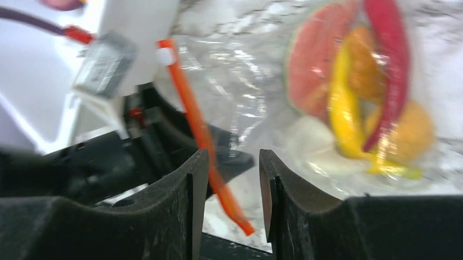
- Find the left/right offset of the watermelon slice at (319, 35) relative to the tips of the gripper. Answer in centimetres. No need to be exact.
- Right 8 cm
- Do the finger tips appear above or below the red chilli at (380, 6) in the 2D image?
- Below
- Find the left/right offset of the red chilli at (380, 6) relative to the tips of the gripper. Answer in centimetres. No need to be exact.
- Right 12 cm
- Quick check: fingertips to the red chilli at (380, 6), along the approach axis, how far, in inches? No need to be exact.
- 5 in
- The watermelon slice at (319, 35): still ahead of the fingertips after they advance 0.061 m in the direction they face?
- Yep
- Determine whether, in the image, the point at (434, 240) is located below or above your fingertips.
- Below
